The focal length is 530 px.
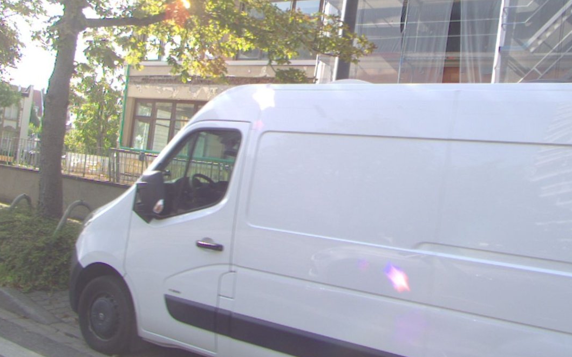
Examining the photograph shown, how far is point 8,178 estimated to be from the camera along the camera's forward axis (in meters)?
14.7

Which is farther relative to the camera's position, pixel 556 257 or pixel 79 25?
pixel 79 25

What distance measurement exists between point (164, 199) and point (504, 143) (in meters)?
2.72

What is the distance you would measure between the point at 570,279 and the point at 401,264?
96 centimetres

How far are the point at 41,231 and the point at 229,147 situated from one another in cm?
383

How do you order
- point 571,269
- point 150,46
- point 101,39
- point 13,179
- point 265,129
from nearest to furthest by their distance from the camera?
1. point 571,269
2. point 265,129
3. point 101,39
4. point 150,46
5. point 13,179

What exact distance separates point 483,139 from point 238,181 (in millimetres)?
1806

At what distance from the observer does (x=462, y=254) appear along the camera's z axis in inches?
124

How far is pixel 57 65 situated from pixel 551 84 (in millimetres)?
6163

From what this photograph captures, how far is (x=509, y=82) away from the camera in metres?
3.19

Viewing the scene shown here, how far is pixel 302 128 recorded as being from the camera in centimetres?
388

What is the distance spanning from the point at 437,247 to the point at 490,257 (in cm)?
32

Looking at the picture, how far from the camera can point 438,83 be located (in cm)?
342

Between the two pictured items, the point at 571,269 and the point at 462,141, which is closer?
the point at 571,269

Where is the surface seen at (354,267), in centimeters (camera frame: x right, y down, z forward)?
(45, 57, 348)

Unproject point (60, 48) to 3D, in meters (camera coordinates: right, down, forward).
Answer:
(-2.91, -1.62, 7.10)

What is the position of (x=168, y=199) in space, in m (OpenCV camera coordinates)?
(-0.98, 0.18, 4.49)

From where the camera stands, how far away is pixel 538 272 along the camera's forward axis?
2.93m

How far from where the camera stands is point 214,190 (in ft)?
13.8

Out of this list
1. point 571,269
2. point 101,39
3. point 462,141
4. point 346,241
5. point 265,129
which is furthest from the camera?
point 101,39

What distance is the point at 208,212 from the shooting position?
164 inches

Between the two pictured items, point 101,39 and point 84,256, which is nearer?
point 84,256

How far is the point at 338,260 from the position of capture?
11.6 feet
